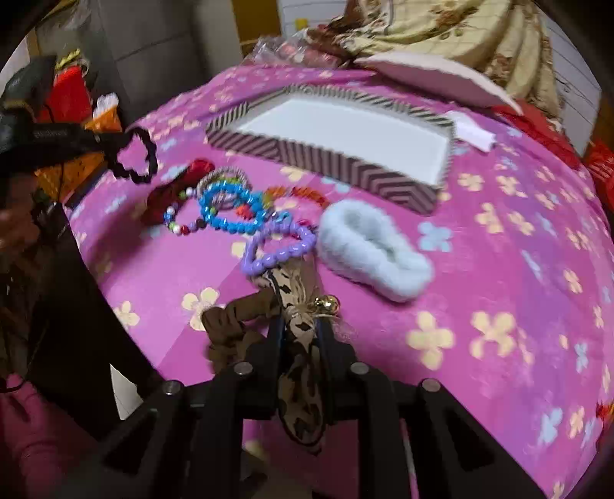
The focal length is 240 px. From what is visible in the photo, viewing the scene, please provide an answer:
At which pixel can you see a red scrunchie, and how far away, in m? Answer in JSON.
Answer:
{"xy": [173, 184], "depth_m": 0.248}

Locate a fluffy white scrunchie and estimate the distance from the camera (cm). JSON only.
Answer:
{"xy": [374, 246], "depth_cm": 13.8}

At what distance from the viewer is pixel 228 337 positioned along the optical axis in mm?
126

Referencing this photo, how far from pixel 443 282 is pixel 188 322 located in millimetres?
208

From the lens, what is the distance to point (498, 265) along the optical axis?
0.527 feet

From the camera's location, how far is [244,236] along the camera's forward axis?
0.211 metres

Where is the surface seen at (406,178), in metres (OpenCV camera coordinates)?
(0.098, -0.075, 0.183)

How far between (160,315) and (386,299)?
18.4 centimetres

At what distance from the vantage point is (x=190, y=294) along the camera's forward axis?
18.3 cm

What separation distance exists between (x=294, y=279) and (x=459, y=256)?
0.508ft

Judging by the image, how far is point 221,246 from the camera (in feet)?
0.681

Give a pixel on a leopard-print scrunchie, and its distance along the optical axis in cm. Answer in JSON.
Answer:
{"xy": [292, 308], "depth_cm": 12.2}

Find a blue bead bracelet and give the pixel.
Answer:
[230, 209]

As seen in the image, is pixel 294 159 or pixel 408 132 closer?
pixel 294 159

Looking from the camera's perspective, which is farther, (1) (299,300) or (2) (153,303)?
(2) (153,303)

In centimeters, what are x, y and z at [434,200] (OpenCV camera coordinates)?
(12.6, -5.6, 18.2)

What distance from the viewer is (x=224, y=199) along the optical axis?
0.724 feet

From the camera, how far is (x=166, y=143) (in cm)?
37.2

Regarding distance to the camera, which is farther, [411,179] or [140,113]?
[140,113]

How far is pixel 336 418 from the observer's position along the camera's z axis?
63 millimetres

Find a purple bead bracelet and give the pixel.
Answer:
(280, 246)

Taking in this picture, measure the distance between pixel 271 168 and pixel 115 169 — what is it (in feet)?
0.598
